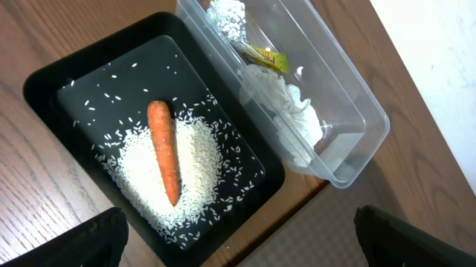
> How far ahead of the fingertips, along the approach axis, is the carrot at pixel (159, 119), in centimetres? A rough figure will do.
19 centimetres
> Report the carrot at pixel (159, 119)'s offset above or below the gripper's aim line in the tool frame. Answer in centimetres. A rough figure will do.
Down by 4 centimetres
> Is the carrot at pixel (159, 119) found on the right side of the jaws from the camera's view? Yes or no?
No
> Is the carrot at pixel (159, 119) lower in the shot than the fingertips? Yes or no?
No
